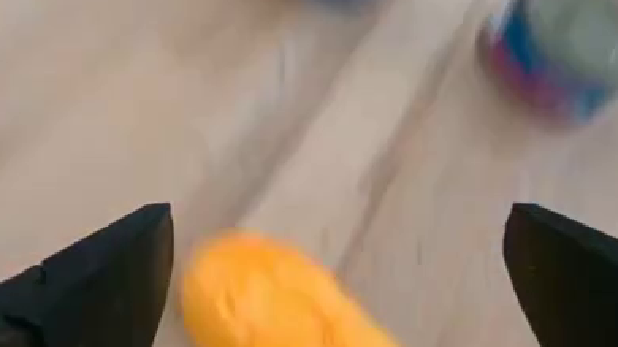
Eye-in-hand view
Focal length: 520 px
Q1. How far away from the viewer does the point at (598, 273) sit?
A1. 8cm

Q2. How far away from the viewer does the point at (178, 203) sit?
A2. 21cm

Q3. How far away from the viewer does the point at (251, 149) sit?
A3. 24cm

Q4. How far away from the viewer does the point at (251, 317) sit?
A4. 17cm

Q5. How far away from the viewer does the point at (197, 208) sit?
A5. 22cm

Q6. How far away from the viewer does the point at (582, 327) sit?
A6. 8cm

